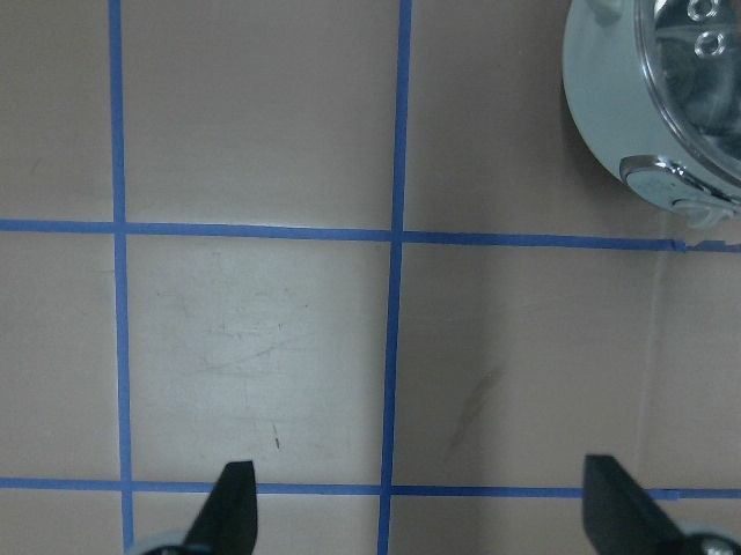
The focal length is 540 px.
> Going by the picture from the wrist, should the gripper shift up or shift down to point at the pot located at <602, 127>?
up
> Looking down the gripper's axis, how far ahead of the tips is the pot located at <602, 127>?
0.254 meters
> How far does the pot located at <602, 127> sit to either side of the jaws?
right: 0.158 meters
